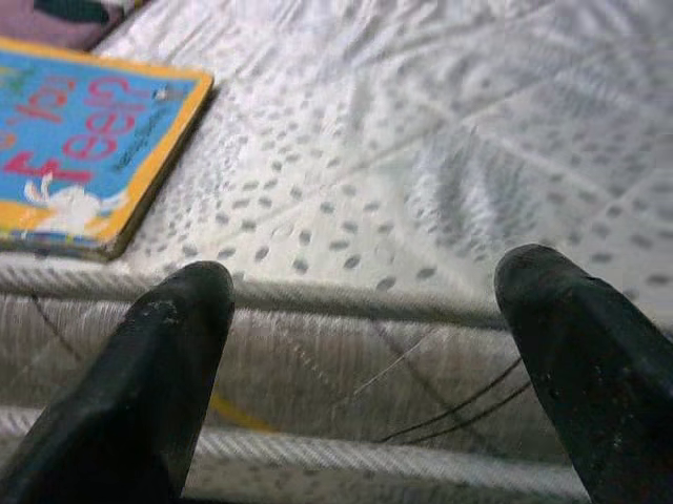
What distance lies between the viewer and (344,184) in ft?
0.74

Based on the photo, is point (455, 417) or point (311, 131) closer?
point (455, 417)

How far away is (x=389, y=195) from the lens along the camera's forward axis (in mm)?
218

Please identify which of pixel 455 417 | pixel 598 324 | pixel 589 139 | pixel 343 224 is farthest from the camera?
pixel 589 139

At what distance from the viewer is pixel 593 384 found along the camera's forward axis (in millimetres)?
65

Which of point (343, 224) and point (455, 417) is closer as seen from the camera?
point (455, 417)

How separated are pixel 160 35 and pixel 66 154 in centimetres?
20.5

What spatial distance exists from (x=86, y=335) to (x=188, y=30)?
1.030ft

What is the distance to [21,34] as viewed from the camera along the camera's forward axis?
0.32 meters

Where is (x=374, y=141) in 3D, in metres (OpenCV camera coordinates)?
(0.022, -0.067, 0.252)

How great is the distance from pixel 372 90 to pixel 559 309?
0.835 ft

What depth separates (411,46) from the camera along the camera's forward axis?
0.35 m

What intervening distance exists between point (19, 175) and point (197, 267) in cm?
18.3

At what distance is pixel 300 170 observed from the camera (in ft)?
0.77

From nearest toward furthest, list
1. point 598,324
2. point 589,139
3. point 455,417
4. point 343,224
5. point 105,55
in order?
point 598,324
point 455,417
point 343,224
point 589,139
point 105,55

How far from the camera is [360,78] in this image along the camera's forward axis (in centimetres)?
31.1

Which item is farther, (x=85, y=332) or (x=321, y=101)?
(x=321, y=101)

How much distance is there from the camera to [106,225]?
20.0cm

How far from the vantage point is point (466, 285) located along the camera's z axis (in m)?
0.18

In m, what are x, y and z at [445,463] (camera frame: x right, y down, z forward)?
(0.046, 0.091, 0.184)

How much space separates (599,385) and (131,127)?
0.871 feet

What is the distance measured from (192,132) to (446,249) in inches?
6.86

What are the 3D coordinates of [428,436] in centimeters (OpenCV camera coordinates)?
(3.8, 7.7, 17.9)
